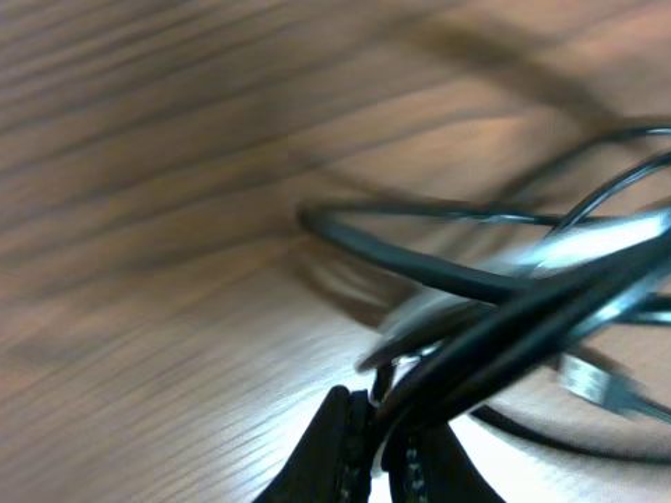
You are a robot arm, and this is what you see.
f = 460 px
Operator: Depth to the spot at <95, 52>, please.
Robot: It's roughly 15.5 cm from the lens.
Operator: What is the true 3D distance from the spot at <654, 477> to the spot at <211, 232>?
Robot: Close to 19.3 cm.
Operator: Report the depth value at the spot at <30, 98>.
Robot: Roughly 15.4 cm from the viewpoint.
Operator: Next, the distance between the spot at <95, 52> and the spot at <30, 98>.
Robot: Best guess: 2.5 cm.
